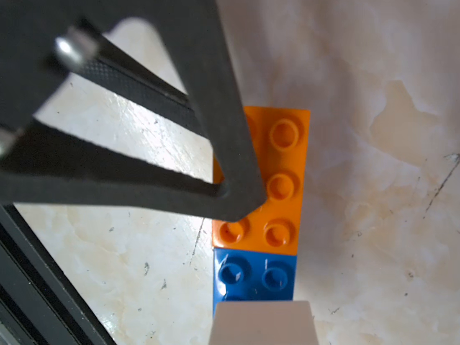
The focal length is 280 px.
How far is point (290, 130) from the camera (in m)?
0.092
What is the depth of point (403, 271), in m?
0.163
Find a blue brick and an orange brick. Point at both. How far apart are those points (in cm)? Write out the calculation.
Blue brick: pixel (250, 275), depth ~ 10.7 cm
Orange brick: pixel (267, 231), depth ~ 9.9 cm
Offset in the image plane ~ 1.7 cm
Depth offset = 10.7 - 9.9 = 0.8 cm
Distance = sqrt(offset in the image plane**2 + depth offset**2) = sqrt(1.7**2 + 0.8**2) = 1.9 cm
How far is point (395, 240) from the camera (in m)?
0.159
